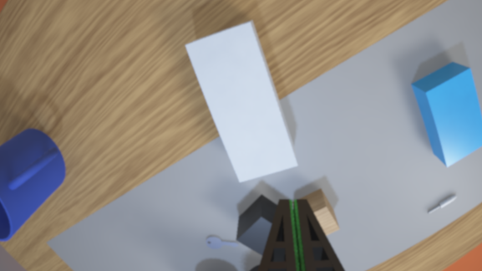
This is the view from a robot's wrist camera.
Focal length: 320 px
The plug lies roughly 31 centimetres from the fingertips.
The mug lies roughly 28 centimetres from the fingertips.
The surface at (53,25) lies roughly 31 centimetres from the fingertips.
